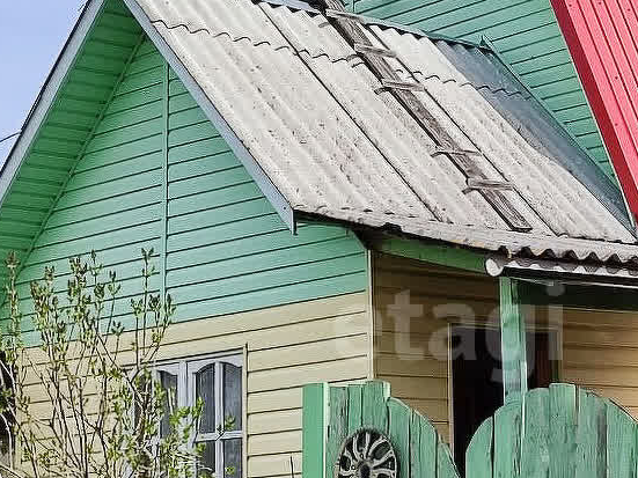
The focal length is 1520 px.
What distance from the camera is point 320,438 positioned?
832 centimetres

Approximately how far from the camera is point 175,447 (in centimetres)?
941

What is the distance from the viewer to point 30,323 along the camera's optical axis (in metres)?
14.0

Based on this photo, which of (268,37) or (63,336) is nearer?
(63,336)

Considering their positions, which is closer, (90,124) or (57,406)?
(57,406)

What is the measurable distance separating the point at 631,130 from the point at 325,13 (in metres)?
3.14

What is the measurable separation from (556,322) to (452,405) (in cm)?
108

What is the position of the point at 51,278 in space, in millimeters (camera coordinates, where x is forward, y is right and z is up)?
(10090, -1736, -262)

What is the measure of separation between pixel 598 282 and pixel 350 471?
7.69 feet

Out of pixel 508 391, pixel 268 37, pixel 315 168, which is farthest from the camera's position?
pixel 268 37

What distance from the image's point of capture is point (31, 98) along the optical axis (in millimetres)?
12935

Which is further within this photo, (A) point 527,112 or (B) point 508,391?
(A) point 527,112

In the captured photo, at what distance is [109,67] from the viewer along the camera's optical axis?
1322 cm

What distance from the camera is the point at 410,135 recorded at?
12.2m

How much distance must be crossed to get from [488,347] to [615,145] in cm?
199

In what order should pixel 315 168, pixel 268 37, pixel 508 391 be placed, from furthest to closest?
pixel 268 37, pixel 315 168, pixel 508 391

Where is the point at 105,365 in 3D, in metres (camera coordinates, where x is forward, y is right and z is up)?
(9.38, -1.30, -0.77)

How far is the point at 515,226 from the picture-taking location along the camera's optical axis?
10968 mm

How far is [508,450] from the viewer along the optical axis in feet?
23.6

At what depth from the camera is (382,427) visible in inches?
313

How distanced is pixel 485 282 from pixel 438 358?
701 millimetres

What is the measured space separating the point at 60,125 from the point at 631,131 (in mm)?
4899

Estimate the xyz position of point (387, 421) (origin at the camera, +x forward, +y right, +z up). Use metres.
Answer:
(7.95, 0.36, -0.96)
